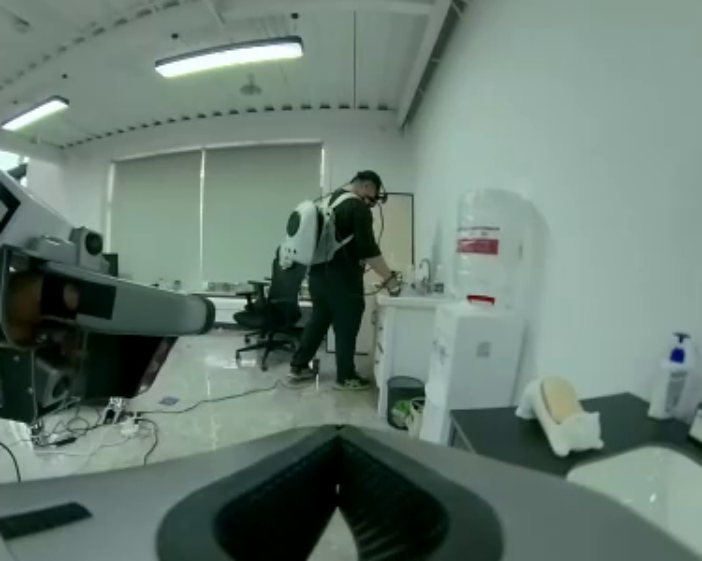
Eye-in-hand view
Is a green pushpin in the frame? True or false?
False.
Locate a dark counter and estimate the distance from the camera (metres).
(525, 431), 0.39 meters
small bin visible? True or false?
True.
